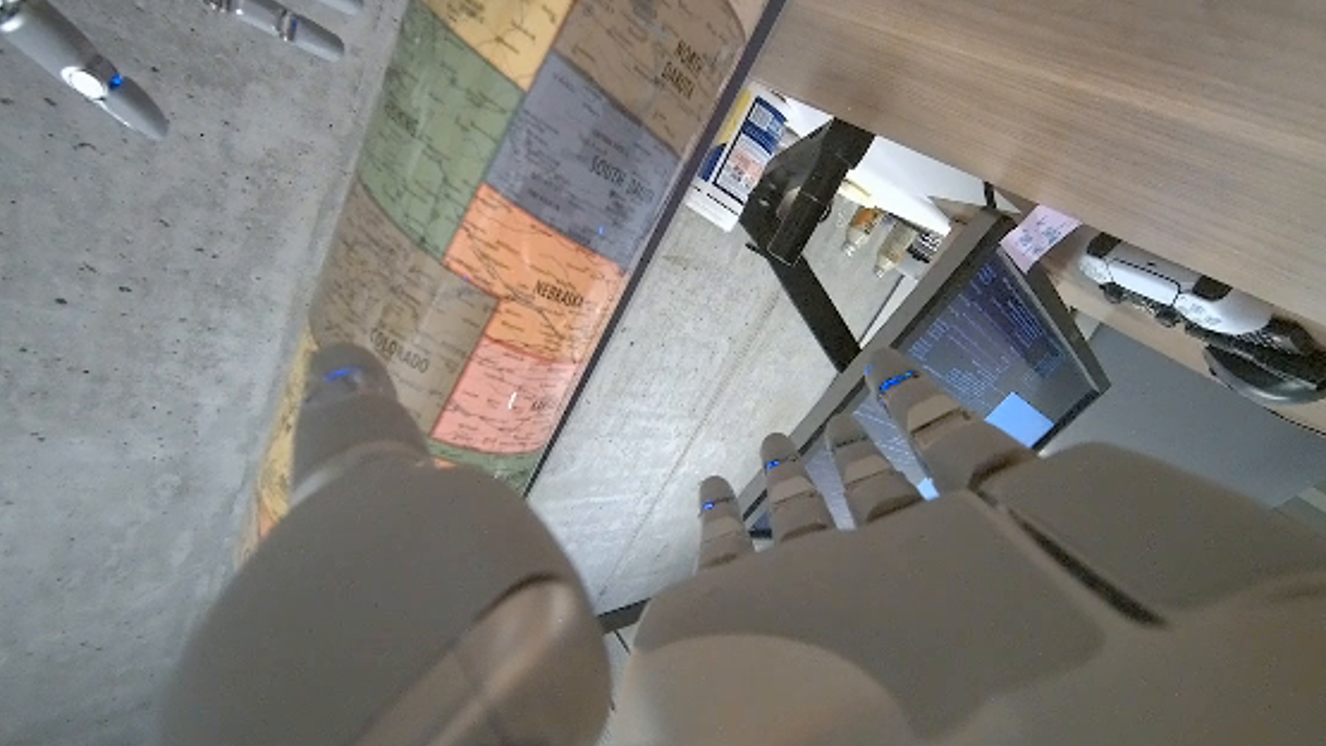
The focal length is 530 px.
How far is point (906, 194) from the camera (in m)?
0.896
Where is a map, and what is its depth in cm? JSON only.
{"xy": [447, 104], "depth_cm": 17.2}
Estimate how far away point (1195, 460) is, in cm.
109.4
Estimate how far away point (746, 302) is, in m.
1.529
